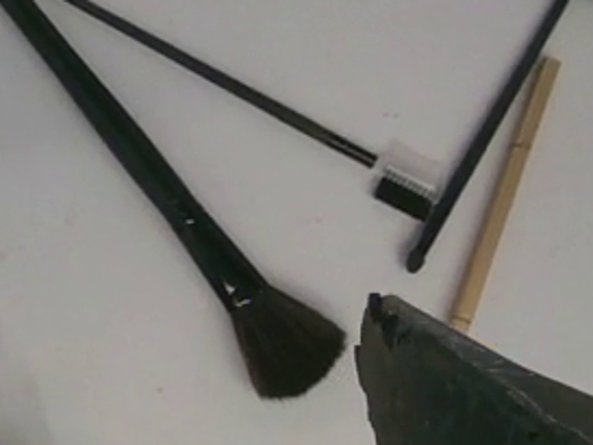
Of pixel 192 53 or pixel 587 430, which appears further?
pixel 192 53

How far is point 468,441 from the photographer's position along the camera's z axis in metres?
0.113

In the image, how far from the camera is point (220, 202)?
0.358m

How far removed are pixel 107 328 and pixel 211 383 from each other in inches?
1.73

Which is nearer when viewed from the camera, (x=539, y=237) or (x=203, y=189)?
(x=203, y=189)

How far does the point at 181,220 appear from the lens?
1.126ft

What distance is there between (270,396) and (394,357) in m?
0.219

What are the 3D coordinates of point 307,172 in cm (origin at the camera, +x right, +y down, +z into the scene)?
(0.2, -1.9, 37.0)

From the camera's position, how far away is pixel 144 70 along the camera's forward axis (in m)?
0.354

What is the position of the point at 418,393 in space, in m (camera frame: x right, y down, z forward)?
(0.015, 0.022, 0.128)

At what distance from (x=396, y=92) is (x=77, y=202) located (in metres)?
0.135

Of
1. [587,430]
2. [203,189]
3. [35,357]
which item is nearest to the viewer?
[587,430]

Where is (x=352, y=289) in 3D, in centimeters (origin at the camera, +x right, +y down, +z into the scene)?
(1.9, 2.6, 37.1)

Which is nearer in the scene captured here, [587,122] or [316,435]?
[316,435]

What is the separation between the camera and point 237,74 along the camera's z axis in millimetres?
366

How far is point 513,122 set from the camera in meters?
0.400

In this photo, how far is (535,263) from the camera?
397mm

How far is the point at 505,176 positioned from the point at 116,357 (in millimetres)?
169

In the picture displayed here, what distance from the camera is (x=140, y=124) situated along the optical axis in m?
0.351

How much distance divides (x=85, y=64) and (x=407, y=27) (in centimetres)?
13.1

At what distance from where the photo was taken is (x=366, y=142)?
379mm

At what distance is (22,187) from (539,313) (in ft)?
0.682

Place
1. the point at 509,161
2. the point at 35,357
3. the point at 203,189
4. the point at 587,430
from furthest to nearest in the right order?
the point at 509,161 > the point at 203,189 > the point at 35,357 > the point at 587,430
